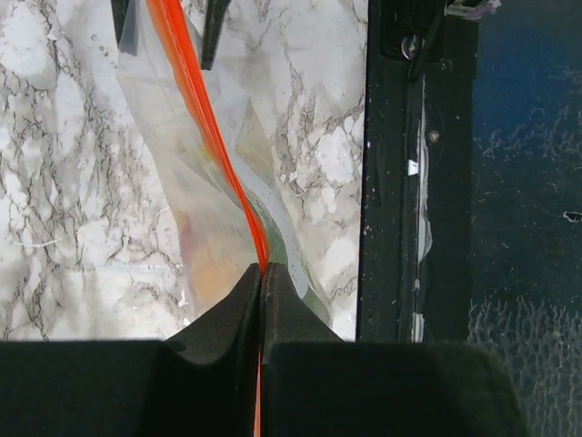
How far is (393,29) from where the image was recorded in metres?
0.425

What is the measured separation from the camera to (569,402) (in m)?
0.450

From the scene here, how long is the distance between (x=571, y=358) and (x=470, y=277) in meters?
0.161

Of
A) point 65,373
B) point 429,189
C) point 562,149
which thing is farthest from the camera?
point 562,149

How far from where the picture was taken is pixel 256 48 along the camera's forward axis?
1.317 ft

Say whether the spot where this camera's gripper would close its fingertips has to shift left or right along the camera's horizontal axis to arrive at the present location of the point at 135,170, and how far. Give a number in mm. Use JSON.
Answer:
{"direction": "left", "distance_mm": 138}

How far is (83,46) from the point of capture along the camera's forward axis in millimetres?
369

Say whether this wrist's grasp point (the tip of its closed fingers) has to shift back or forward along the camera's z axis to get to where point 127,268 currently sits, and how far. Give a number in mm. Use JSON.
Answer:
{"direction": "forward", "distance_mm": 218}

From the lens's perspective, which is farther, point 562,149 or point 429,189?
point 562,149

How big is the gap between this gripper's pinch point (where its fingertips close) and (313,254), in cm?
25.6

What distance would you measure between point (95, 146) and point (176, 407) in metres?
0.381

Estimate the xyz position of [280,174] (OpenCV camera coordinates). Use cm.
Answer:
(-1.1, -4.5, 40.0)

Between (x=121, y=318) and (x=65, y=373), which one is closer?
(x=65, y=373)

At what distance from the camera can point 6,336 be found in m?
0.344

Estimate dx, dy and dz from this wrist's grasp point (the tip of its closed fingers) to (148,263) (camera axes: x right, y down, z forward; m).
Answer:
(-0.126, 0.022, 0.222)

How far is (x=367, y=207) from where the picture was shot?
1.369 feet

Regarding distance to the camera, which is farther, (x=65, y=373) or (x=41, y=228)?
(x=41, y=228)

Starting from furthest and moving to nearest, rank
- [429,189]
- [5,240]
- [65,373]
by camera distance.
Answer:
[429,189], [5,240], [65,373]

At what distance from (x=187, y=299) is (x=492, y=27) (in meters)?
0.448

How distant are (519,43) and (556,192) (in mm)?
178

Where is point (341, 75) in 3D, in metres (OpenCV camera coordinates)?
(0.053, -0.151, 0.417)

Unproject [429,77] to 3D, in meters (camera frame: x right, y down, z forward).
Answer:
(0.151, -0.153, 0.432)

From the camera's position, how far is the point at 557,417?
0.446 m

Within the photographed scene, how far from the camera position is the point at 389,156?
0.425m

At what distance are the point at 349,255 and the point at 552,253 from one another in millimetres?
245

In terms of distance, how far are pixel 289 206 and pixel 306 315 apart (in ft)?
1.014

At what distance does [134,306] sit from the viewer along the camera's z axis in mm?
367
